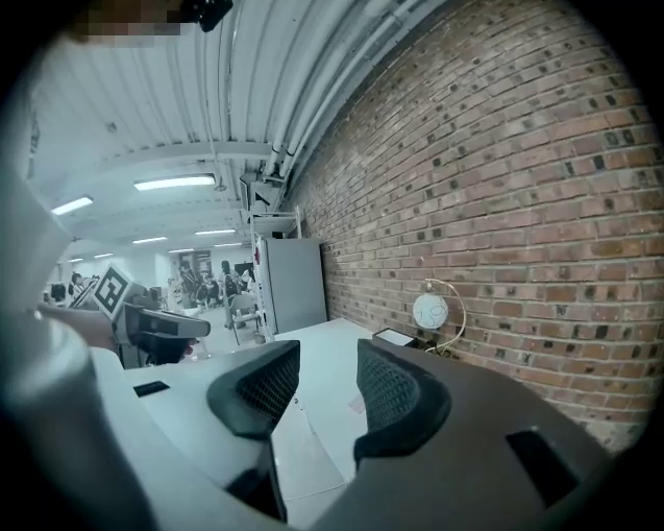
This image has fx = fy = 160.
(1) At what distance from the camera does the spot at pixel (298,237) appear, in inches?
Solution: The camera is 76.4 in from the spot at pixel (298,237).
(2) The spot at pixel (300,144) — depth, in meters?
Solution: 1.372 m, roughly.
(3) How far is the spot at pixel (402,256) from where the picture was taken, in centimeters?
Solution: It's about 77.0 cm away.
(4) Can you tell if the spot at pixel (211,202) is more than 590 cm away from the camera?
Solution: no
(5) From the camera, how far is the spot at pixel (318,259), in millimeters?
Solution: Its depth is about 1495 mm.
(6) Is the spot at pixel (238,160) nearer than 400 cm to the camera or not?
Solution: yes
